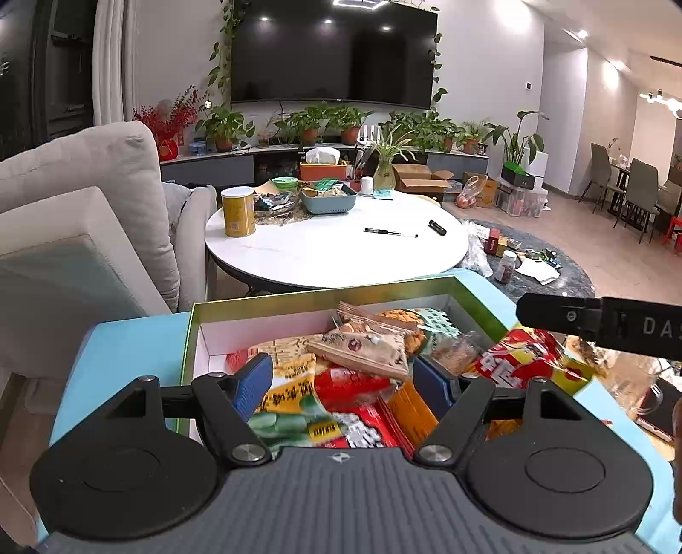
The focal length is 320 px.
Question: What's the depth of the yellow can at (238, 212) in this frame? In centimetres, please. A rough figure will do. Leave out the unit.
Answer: 76

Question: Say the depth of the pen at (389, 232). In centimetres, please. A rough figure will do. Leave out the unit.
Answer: 83

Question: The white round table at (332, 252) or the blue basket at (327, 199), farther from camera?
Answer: blue basket

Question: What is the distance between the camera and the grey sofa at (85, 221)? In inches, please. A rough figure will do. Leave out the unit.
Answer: 10

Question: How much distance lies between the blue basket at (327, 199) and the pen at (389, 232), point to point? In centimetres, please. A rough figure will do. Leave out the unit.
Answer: 22

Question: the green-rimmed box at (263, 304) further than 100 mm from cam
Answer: yes

